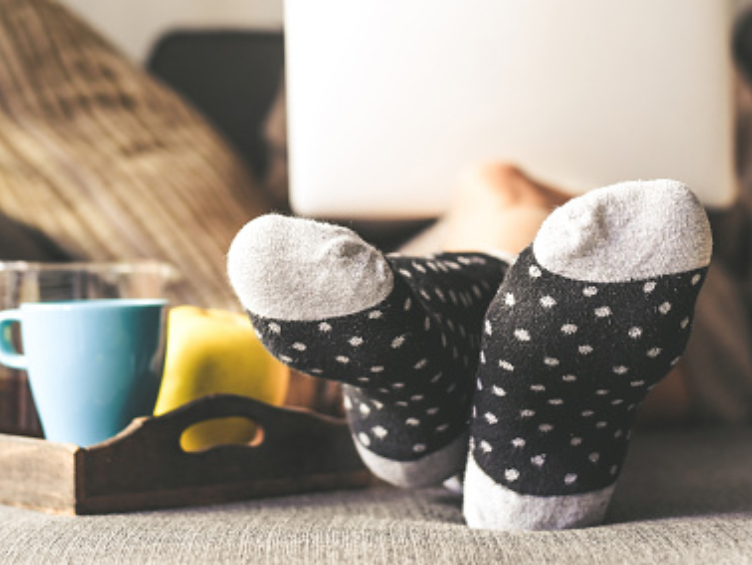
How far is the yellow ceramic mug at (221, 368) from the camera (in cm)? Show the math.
Edge pixels: (198, 307), (198, 452)
True size ~ 9.5 cm
Size in the image = 452 - 307 = 145 px
Focal length ~ 1030 px
Depth = focal length * true size / size in the image = 1030 * 9.5 / 145 = 67.5 cm
